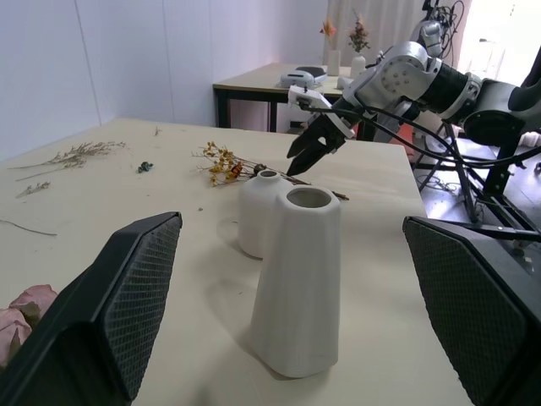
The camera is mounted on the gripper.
How far from the camera would you say point (227,178) is, in millimetres? 544 mm
Identify the one closer to the camera: point (292,277) or point (436,60). point (292,277)
Of point (483,93) and point (117,119), which has the smaller depth? point (483,93)
Report the depth value at point (503,128). I need it in millimetres. 388 mm
How far would I have to move to get from point (441,289) to point (117,119) in a straight line, in millimetres? 953 mm
